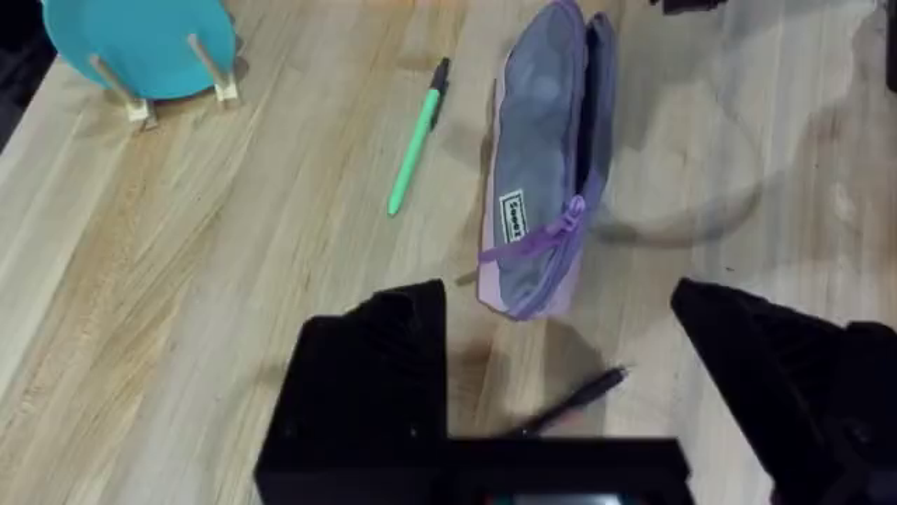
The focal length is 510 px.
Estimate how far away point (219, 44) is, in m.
0.375
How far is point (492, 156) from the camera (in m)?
0.387
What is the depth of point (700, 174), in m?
0.425
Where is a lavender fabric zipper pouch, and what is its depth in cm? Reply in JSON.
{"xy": [543, 167], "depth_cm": 32.4}
